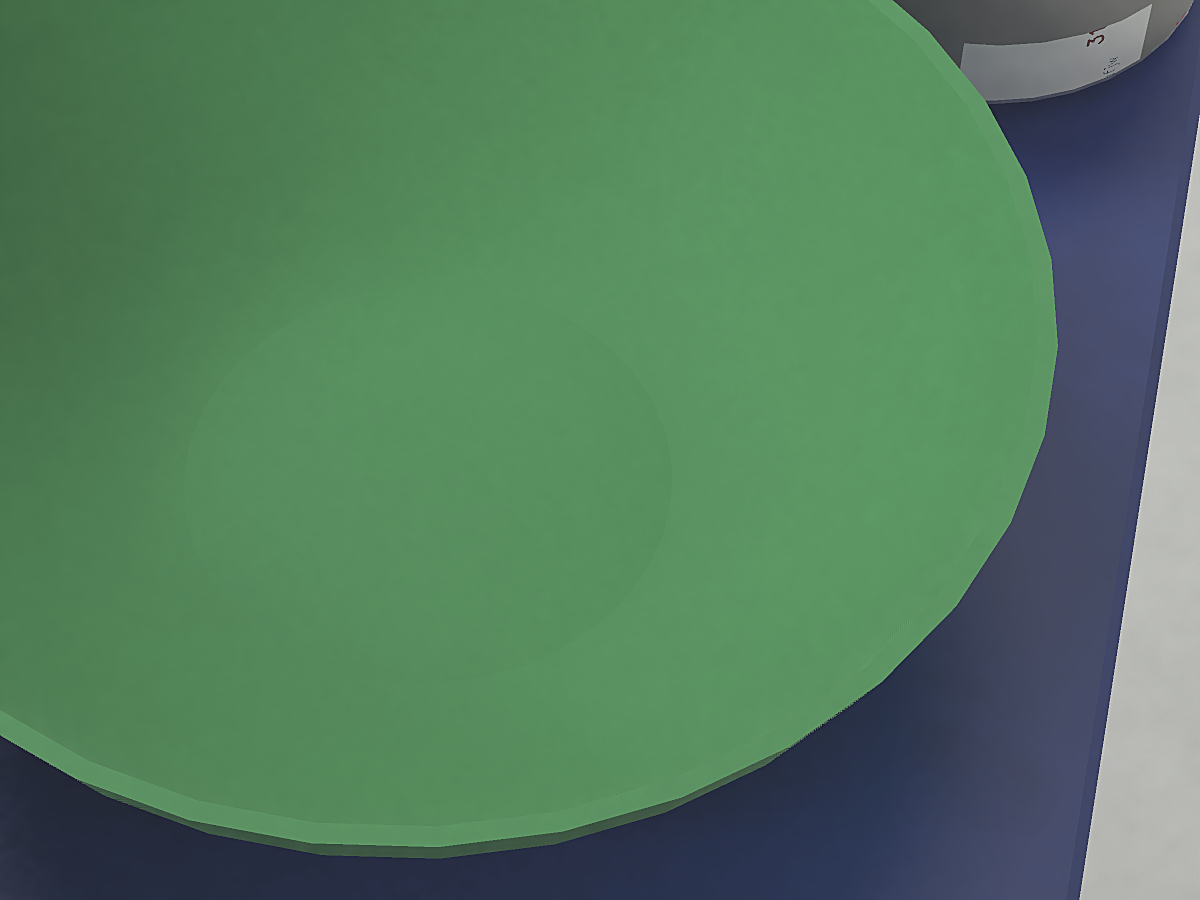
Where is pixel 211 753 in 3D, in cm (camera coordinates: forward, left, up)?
(44.8, 5.5, -4.3)

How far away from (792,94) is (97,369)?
11.9 cm

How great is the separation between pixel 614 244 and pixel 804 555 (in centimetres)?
7.1

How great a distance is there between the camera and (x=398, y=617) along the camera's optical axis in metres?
0.475

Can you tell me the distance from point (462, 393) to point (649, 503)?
3.6 cm

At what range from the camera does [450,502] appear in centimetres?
48.8

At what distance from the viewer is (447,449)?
1.620 ft

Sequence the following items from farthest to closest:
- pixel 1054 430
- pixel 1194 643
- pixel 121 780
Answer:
pixel 1194 643 > pixel 1054 430 > pixel 121 780

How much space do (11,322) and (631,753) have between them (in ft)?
0.402

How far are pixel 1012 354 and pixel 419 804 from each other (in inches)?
4.22

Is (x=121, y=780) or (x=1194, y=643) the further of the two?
(x=1194, y=643)

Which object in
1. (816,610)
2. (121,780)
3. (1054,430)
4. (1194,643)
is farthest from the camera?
(1194,643)

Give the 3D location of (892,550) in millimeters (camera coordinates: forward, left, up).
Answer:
(457, -43, -15)

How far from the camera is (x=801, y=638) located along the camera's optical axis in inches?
17.95

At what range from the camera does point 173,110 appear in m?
0.509

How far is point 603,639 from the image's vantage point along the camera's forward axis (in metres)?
0.473

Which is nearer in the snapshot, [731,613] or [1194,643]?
[731,613]

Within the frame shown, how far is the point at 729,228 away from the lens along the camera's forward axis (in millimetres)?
507

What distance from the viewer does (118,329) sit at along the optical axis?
1.641ft

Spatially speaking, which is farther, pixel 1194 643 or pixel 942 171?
pixel 1194 643

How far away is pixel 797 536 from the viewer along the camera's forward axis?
476 mm

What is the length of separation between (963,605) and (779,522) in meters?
0.031

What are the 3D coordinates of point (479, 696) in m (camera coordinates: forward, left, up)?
(0.467, 0.018, -0.037)
